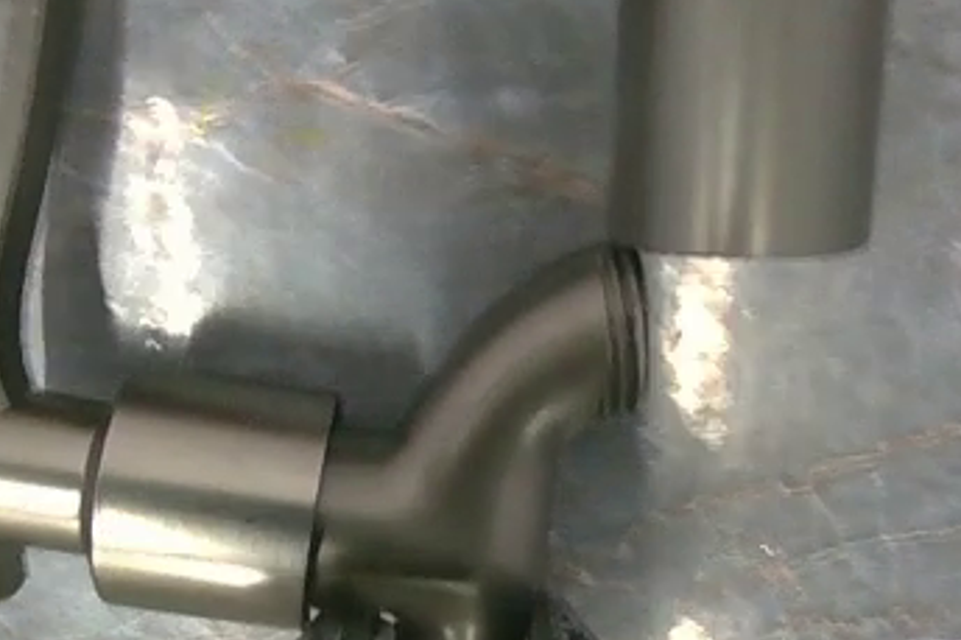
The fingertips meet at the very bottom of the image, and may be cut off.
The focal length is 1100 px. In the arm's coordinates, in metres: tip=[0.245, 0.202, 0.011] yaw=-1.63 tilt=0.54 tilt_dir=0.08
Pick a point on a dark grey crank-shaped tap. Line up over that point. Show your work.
Dark grey crank-shaped tap: at (219, 507)
Where the gripper would land: (450, 619)
Gap right in the picture ≈ -0.023 m
Gap up in the picture ≈ 0.025 m
Picture right, in the arm's axes = (cos(yaw), sin(yaw)) = (cos(-1.63), sin(-1.63)) = (-0.059, -0.998)
Picture up, in the arm's axes = (-sin(yaw), cos(yaw)) = (0.998, -0.059)
Move = gap right * picture right + gap up * picture up = -0.023 * (-0.059, -0.998) + 0.025 * (0.998, -0.059) = (0.026, 0.021) m
Target = tip + move = (0.245, 0.202) + (0.026, 0.021) = (0.271, 0.223) m
Length of the move = sqrt(0.026^2 + 0.021^2) = 0.033 m
Lined up to begin with (within 0.02 m)? 0.033 >= 0.02, so no
